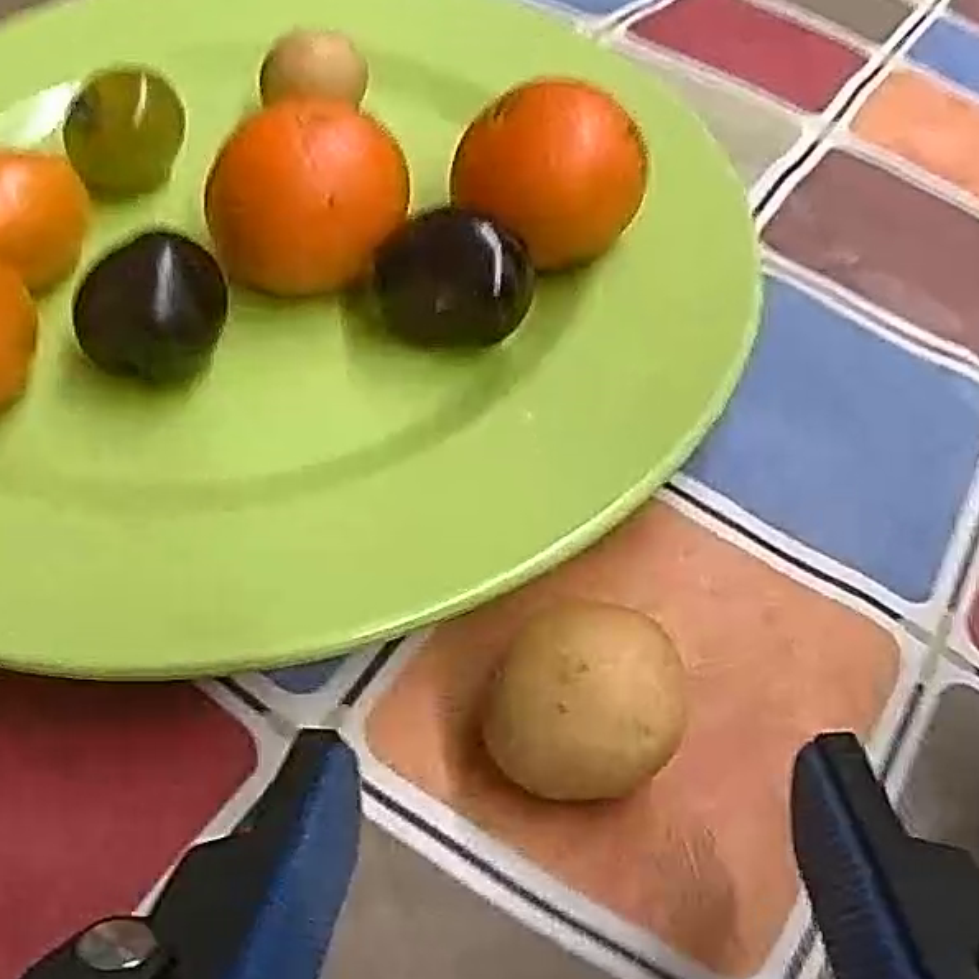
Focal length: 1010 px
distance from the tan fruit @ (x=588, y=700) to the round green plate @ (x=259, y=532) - 5.6 cm.
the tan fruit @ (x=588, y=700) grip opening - 2.8 cm.
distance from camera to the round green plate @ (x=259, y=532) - 14.6 cm.
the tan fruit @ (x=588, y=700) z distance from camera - 12.9 cm.
